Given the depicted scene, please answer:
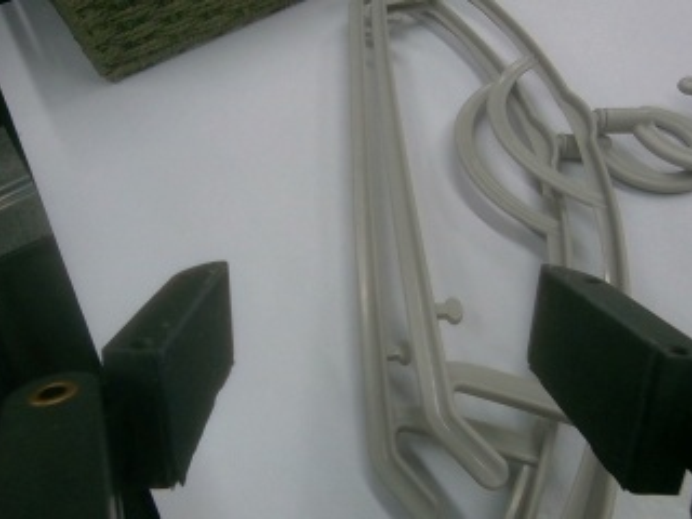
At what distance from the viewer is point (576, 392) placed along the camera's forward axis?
3.35 inches

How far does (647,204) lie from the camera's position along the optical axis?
235mm

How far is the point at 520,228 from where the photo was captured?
9.19 inches

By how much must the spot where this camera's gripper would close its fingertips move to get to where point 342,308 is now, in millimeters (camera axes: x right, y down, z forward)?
(-9, 16, 103)

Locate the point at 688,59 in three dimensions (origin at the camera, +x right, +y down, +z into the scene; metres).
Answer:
(0.218, -0.127, 0.300)

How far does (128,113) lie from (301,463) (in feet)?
0.842

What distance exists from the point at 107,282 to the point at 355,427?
14.5 centimetres

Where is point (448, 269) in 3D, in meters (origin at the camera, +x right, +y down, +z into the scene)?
(0.048, 0.005, 0.223)

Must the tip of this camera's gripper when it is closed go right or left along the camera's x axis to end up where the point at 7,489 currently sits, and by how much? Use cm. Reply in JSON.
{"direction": "left", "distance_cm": 4.3}

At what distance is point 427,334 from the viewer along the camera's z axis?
180 millimetres

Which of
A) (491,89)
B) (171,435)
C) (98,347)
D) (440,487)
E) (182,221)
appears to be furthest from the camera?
(491,89)

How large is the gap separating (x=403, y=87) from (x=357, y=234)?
0.123 meters

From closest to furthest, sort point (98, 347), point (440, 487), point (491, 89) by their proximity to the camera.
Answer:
1. point (440, 487)
2. point (98, 347)
3. point (491, 89)

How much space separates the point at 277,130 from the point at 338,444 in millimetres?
190

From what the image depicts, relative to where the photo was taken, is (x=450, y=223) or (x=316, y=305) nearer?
(x=316, y=305)

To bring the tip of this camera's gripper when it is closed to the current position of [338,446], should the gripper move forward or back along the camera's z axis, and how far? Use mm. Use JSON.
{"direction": "forward", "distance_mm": 68}

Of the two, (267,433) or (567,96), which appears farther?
(567,96)

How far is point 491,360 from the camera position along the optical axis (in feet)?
0.643

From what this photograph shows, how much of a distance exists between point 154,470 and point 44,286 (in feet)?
1.056

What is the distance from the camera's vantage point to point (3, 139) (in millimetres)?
1359

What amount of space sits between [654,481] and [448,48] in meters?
0.313

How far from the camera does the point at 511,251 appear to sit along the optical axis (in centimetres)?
22.6

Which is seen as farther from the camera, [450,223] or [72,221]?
[72,221]

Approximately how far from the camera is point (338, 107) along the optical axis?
0.298 meters

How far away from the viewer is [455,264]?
0.224m

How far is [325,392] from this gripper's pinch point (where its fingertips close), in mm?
95

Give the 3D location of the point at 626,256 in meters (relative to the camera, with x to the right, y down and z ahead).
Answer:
(0.127, -0.001, 0.215)
